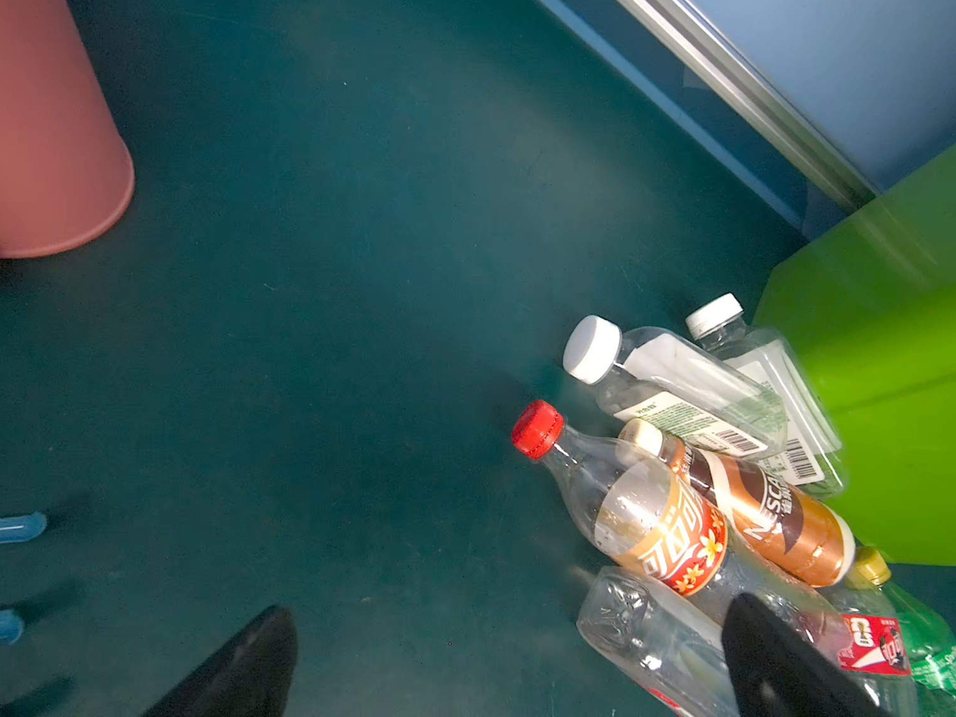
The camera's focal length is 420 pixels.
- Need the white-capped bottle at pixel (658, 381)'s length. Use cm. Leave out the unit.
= 16
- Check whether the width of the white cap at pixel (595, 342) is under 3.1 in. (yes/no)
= Yes.
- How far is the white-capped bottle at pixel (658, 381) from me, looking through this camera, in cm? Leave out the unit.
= 27
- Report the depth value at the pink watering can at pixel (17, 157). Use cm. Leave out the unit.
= 16
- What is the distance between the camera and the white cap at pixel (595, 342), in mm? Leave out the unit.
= 258
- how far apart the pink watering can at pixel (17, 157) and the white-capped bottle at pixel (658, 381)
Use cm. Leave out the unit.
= 31
